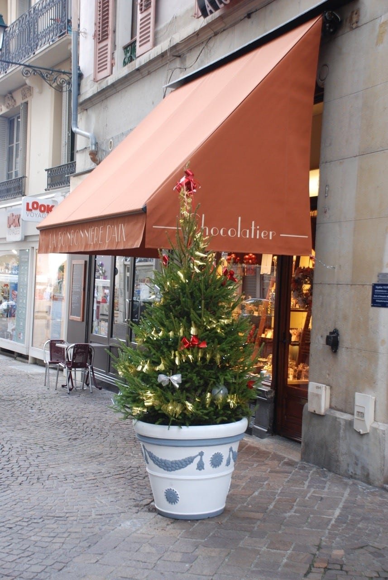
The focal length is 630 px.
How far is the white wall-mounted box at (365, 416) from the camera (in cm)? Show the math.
Endpoints: (365, 393), (362, 434)
Real size: about 37.2 cm
Size in the image = sqrt((365 - 362)^2 + (434 - 393)^2) = 41 px
Distance = focal length * real size / size in the image = 630 * 37.2 / 41 = 571.6 cm
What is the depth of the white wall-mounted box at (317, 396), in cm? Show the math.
Endpoints: (318, 383), (318, 415)
Real size: about 31.6 cm
Size in the image = 415 - 383 = 32 px
Distance = focal length * real size / size in the image = 630 * 31.6 / 32 = 622.1 cm
